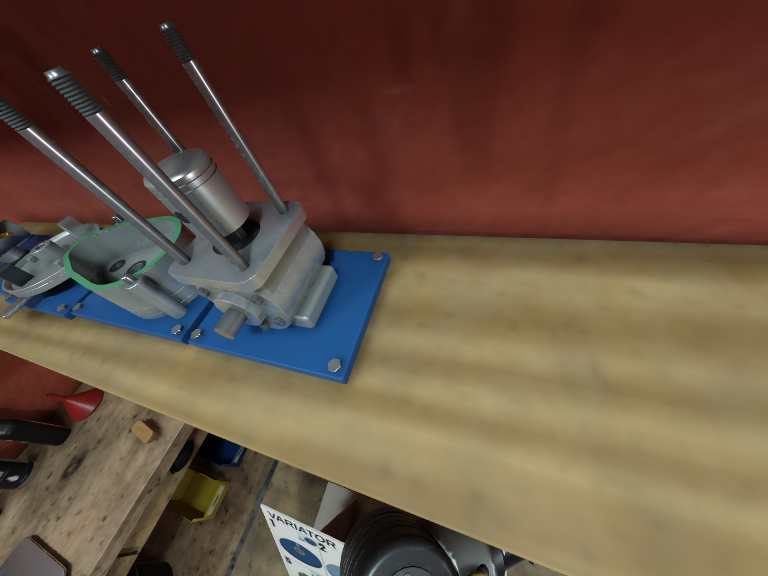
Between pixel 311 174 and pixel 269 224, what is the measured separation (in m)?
0.097

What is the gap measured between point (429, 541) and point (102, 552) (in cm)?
98.8

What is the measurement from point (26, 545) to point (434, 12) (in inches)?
55.89

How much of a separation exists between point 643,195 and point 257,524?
3.144 feet

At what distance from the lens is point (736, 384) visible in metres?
0.158

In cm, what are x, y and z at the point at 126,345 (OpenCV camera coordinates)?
(-27.9, 6.2, 29.5)

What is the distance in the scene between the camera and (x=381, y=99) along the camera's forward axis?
0.198 metres

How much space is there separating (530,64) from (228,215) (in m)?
0.205

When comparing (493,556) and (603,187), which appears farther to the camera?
(493,556)

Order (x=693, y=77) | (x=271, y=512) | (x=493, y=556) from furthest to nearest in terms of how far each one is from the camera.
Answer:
(x=271, y=512) → (x=493, y=556) → (x=693, y=77)

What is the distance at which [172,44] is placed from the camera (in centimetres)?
12.8

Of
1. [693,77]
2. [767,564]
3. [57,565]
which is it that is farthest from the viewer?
[57,565]

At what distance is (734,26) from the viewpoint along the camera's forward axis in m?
0.129

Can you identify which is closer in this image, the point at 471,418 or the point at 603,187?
the point at 471,418

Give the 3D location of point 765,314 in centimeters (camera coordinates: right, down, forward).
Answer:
(24.6, 1.7, 17.6)

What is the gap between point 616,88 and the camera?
158 mm

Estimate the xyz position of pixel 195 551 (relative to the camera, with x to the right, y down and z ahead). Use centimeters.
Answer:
(-80.2, 112.1, 115.8)

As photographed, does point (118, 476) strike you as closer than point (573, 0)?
No

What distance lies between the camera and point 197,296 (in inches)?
11.70

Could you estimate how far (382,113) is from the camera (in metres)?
0.206

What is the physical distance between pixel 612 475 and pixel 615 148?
7.89 inches

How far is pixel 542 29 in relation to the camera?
5.81 inches

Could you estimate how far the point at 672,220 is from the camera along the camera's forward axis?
0.210 m
